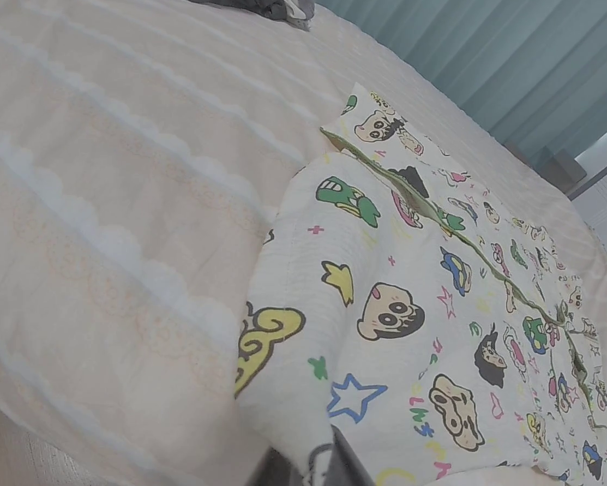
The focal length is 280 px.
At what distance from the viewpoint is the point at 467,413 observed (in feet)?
0.459

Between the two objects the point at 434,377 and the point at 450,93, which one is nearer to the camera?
the point at 434,377

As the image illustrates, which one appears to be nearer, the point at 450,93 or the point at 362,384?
the point at 362,384

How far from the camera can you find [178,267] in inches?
5.21

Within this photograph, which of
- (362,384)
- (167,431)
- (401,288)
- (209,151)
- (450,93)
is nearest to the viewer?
(167,431)

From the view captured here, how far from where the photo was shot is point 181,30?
0.995 ft

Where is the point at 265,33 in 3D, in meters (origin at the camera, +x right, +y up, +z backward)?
(-0.065, 0.356, -0.424)

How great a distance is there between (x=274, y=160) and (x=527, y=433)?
0.976 feet

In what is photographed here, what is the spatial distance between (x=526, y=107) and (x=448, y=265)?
5.728 ft

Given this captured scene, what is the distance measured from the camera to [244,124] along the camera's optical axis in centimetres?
22.9

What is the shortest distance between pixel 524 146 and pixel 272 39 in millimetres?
1751

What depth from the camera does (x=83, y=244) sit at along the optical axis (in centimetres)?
11.6

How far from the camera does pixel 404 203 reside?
0.233 meters

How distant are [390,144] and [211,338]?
0.295 m

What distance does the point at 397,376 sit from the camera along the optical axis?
129 millimetres

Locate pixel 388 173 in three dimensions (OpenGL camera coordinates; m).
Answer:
(0.076, 0.064, -0.250)

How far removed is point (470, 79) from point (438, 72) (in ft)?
0.572

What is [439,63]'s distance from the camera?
128.6 centimetres

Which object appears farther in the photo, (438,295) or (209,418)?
(438,295)

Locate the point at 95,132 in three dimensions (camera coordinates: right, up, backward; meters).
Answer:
(-0.133, 0.075, -0.154)

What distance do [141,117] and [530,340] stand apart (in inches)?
16.30

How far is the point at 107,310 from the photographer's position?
106mm

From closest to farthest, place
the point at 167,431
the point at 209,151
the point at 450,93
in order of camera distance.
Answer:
the point at 167,431 → the point at 209,151 → the point at 450,93
